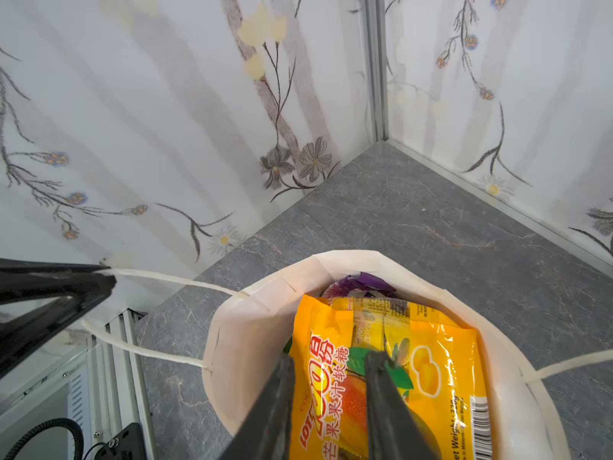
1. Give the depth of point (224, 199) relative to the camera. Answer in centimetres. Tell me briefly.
Estimated at 56.2 cm.
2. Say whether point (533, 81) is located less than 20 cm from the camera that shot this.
No.
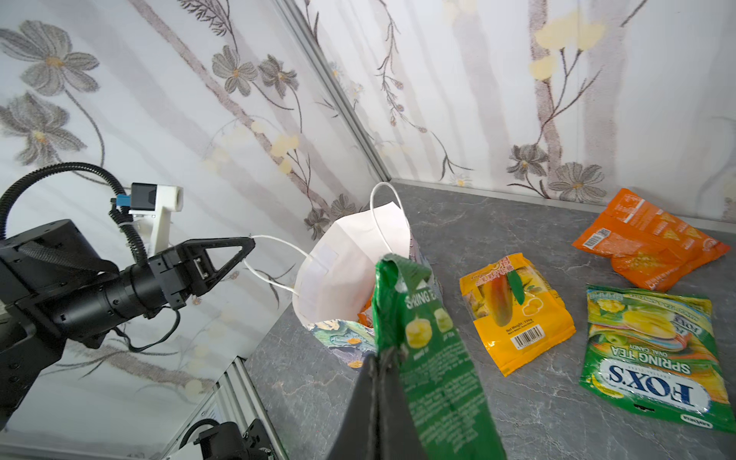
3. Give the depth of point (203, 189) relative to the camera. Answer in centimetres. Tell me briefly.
Estimated at 63.5 cm.
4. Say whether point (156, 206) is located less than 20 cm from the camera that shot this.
No.
